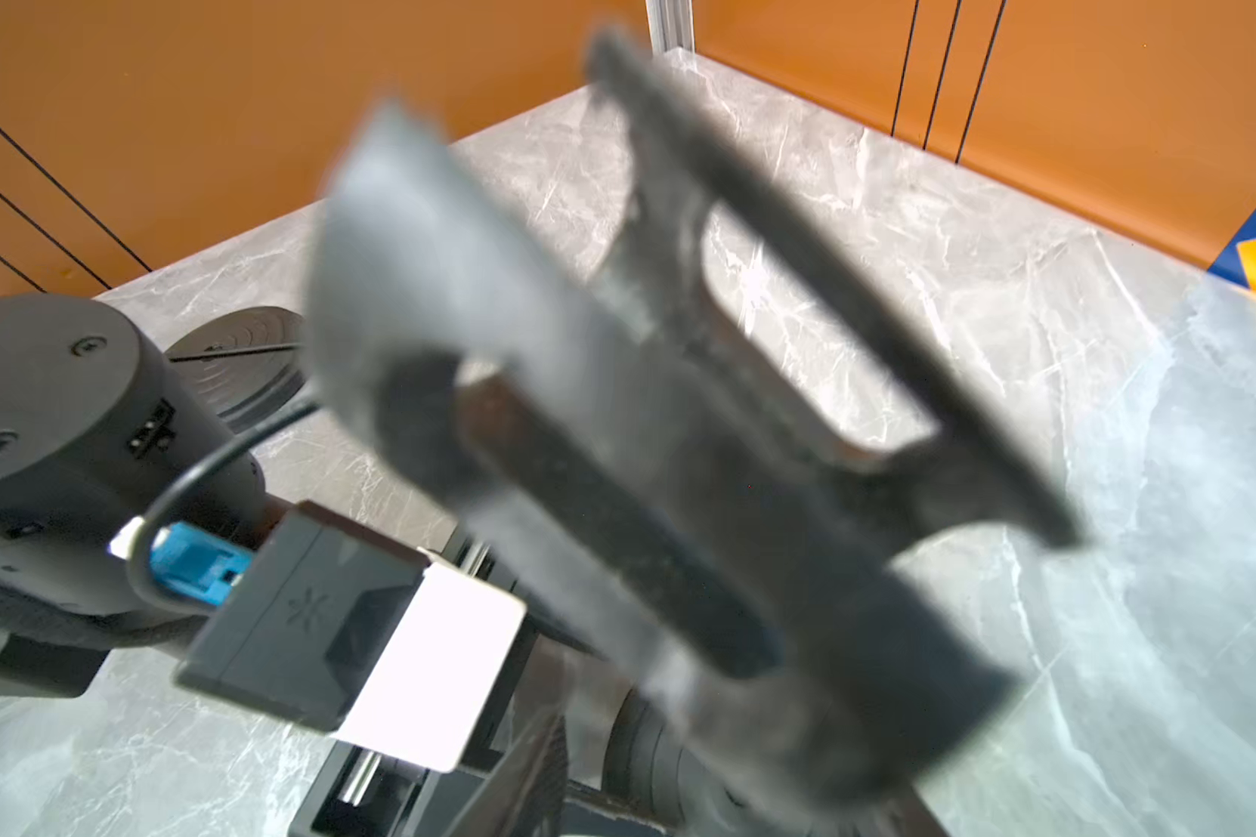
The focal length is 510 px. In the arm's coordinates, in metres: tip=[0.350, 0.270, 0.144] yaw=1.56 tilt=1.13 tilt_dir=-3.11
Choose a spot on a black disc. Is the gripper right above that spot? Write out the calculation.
Black disc: pixel (245, 385)
Going straight down, the gripper lands at: (725, 796)
Offset right in the picture ≈ -0.310 m
Offset up in the picture ≈ 0.210 m
Picture right, in the arm's axes = (cos(yaw), sin(yaw)) = (cos(1.56), sin(1.56)) = (0.011, 1.000)
Picture up, in the arm's axes = (-sin(yaw), cos(yaw)) = (-1.000, 0.011)
Move = offset right × picture right + offset up × picture up = -0.310 × (0.011, 1.000) + 0.210 × (-1.000, 0.011) = (-0.213, -0.308) m
Target = tip + move = (0.350, 0.270) + (-0.213, -0.308) = (0.137, -0.038) m
Distance to move = √((-0.213)² + (-0.308)²) = 0.374 m
Lined up (within 0.02 m)? 0.374 ≥ 0.02, so no
